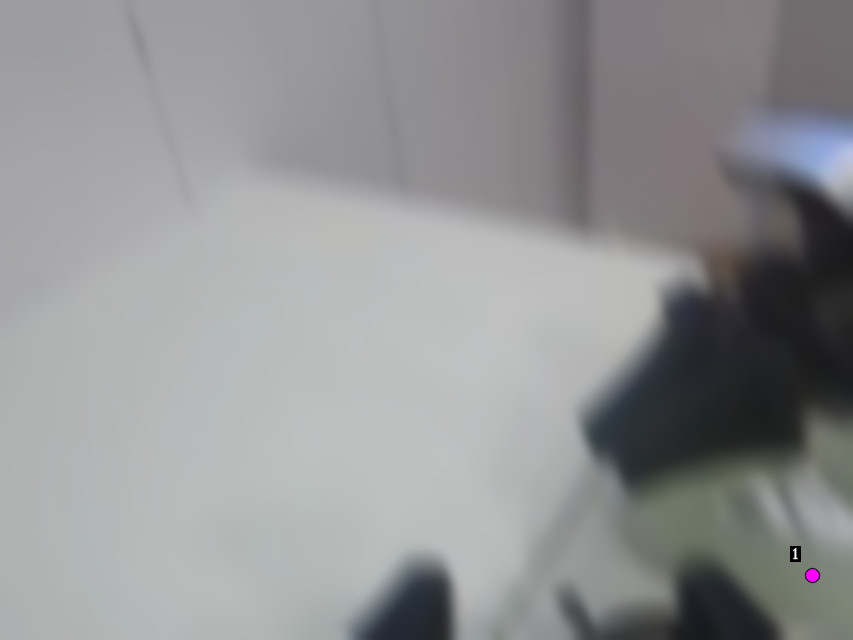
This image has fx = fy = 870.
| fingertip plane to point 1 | 13 inches |
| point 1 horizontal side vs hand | Right |
